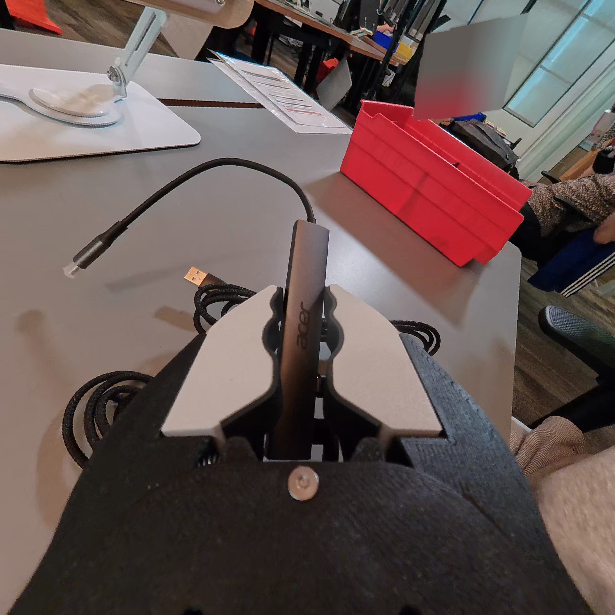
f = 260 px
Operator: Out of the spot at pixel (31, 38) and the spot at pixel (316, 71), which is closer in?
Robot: the spot at pixel (31, 38)
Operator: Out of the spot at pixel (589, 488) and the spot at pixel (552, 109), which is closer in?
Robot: the spot at pixel (589, 488)
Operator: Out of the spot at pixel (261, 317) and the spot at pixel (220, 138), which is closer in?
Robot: the spot at pixel (261, 317)
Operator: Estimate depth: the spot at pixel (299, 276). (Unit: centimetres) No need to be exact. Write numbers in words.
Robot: fourteen centimetres
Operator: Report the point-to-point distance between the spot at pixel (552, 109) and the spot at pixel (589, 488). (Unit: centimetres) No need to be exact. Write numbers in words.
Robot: six hundred eighty-six centimetres
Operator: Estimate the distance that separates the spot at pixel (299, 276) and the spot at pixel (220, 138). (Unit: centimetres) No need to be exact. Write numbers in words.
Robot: thirty-five centimetres
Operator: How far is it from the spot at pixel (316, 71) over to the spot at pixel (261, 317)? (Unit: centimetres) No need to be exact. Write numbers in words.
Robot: three hundred sixty-one centimetres
